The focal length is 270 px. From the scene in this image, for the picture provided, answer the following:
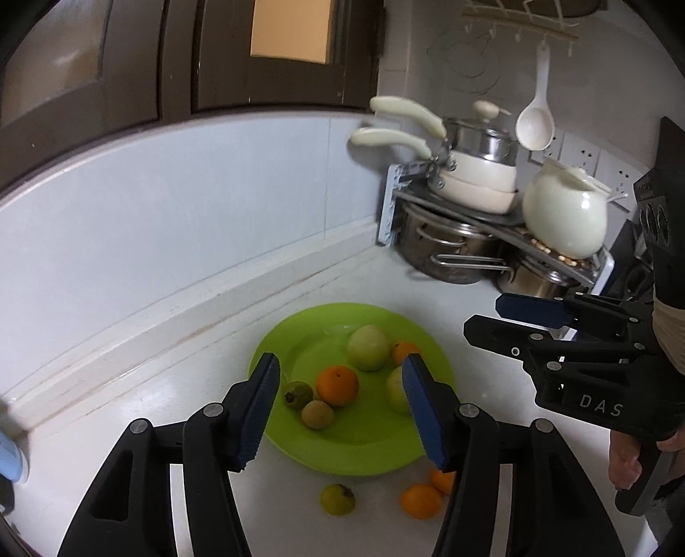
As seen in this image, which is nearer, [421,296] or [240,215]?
[240,215]

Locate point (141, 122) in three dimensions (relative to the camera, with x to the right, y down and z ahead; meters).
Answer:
(-0.231, -0.184, 0.207)

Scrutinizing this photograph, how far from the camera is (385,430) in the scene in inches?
8.83

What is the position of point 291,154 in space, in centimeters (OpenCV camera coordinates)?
(-6.5, -16.1, 31.8)

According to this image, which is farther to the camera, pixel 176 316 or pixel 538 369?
pixel 176 316

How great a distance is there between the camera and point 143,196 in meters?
0.21

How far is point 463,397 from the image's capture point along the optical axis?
0.860 feet

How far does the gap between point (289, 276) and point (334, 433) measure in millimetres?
240

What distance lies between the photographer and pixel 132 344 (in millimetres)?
240

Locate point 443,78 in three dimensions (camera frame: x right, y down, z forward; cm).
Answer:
(19.4, -38.9, 38.6)

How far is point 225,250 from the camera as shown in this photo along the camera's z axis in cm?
31.3

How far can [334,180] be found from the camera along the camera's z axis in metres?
0.40

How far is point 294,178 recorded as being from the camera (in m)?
0.34

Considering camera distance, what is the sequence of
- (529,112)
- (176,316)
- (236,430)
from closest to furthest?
(236,430), (176,316), (529,112)

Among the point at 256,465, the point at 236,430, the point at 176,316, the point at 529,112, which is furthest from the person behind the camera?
the point at 529,112

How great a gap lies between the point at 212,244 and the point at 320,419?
229 mm

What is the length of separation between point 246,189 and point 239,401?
0.899ft

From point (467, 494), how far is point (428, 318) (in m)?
0.34

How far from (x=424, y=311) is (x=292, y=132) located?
0.31 metres

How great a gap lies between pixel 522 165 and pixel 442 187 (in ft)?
0.76

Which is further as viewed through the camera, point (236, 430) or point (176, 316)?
point (176, 316)

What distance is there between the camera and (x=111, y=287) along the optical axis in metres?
0.21

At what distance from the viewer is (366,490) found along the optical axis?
17.9 cm
